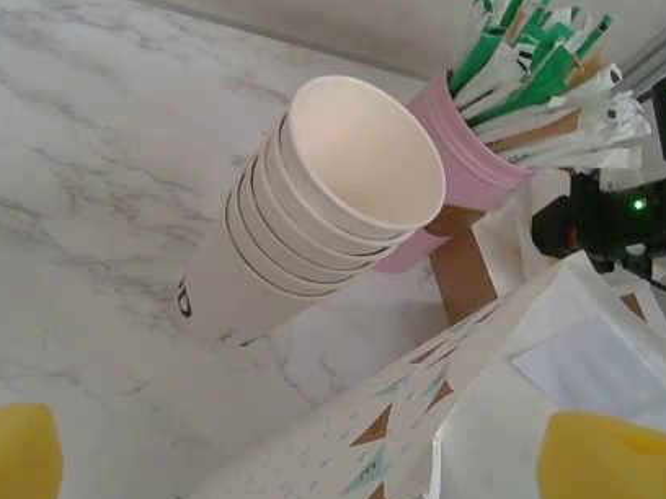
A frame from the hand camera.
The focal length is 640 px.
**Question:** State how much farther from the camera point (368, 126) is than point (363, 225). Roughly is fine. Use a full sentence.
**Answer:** From the camera, point (368, 126) is more distant than point (363, 225) by 2 inches.

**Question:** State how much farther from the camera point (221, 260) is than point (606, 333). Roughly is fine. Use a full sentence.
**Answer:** From the camera, point (221, 260) is more distant than point (606, 333) by 6 inches.

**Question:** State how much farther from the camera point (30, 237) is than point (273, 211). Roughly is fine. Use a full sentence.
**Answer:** From the camera, point (30, 237) is more distant than point (273, 211) by 3 inches.

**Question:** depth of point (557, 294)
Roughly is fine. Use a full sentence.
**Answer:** From the lens, point (557, 294) is about 7 inches away.

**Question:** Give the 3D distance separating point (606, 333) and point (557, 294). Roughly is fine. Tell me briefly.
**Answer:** Straight-line distance, point (606, 333) to point (557, 294): 1 inch.

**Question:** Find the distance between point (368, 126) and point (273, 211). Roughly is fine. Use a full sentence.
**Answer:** The estimated distance from point (273, 211) to point (368, 126) is 3 inches.

